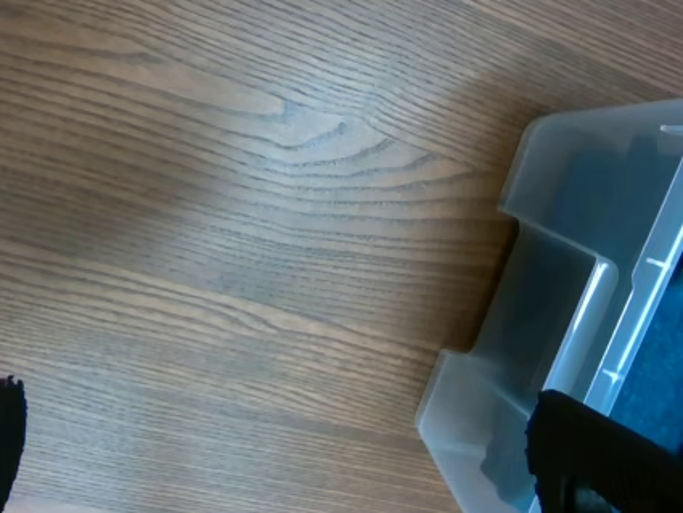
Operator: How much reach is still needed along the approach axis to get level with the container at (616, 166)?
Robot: 17.3 cm
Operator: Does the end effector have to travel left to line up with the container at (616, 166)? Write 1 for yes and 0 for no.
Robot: 0
